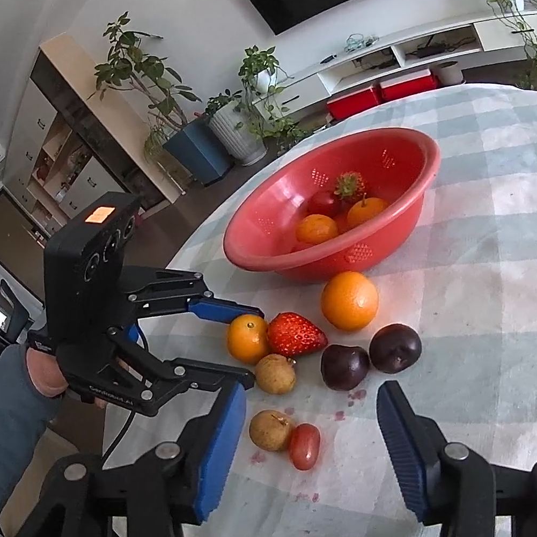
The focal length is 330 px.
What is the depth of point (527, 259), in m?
0.180
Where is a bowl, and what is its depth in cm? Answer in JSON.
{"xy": [398, 161], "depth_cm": 27.9}
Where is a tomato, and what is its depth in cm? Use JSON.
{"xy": [306, 434], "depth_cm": 17.6}
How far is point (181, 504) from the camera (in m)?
0.063
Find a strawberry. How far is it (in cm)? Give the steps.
Position in the image: (291, 333)
Edge pixels: (268, 340), (317, 326)
Span in pixels = √((317 - 268)² + (340 - 326)²) = 51 px
Real span ≈ 3.4 cm
Depth = focal length × real span / span in pixels = 330 × 3.4 / 51 = 22.0 cm
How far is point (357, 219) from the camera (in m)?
0.255
